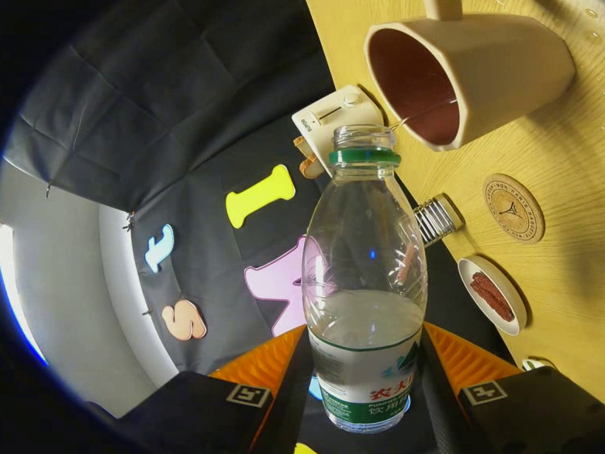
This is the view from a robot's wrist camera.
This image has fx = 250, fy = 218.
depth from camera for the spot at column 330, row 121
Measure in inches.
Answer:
17 inches.
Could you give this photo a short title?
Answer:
Pouring Beside a Wooden Table
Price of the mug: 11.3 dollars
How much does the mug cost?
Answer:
11.3 dollars
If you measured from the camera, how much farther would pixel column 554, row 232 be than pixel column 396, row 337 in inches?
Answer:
2 inches.
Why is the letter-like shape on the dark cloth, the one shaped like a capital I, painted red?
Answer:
It's yellow, not red.
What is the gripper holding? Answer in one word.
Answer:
Bottle
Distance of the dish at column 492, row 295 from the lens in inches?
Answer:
12 inches.
